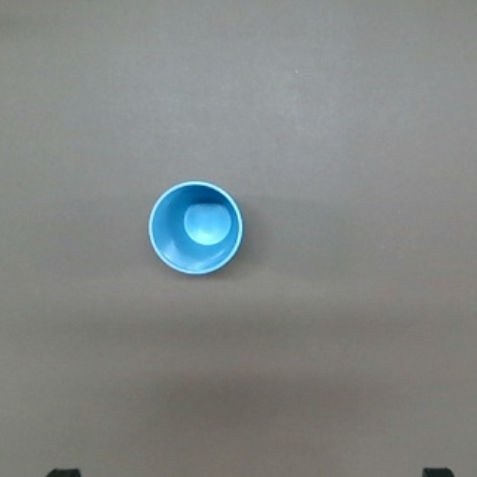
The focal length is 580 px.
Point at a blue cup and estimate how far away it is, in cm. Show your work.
Location: (193, 219)
Opposite edges: (196, 182), (196, 274)
Apparent span = 274 - 182 = 92 px
Real span: about 9.0 cm
Distance from the camera = focal length * real span / apparent span = 580 * 9.0 / 92 = 56.7 cm
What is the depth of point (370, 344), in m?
0.626
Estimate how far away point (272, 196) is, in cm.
59.5
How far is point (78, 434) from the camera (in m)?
0.627
